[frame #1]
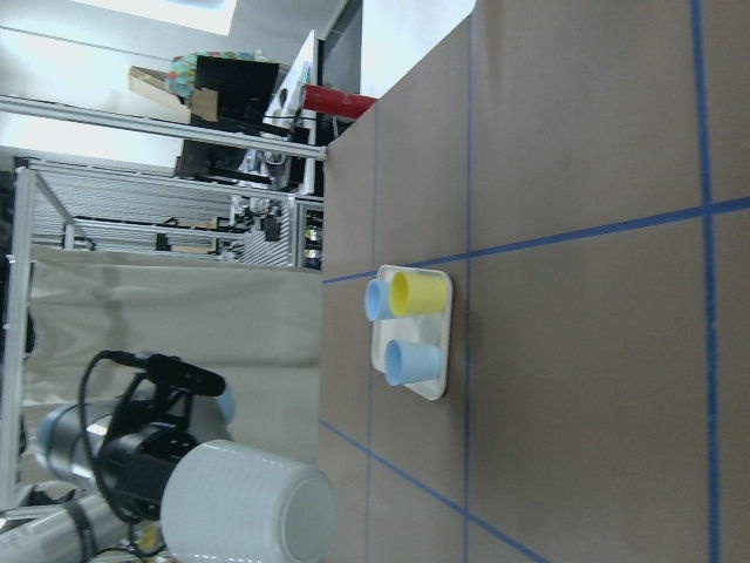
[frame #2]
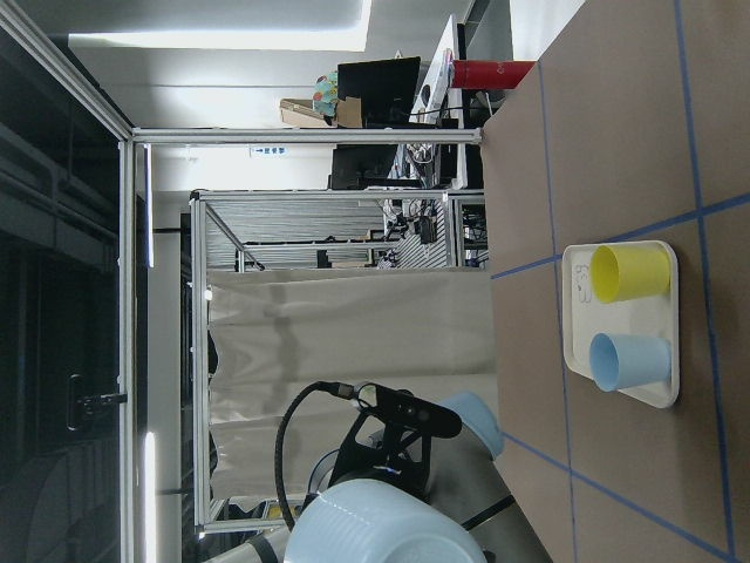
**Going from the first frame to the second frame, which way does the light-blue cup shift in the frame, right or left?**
right

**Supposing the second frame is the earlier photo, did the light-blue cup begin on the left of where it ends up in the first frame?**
no

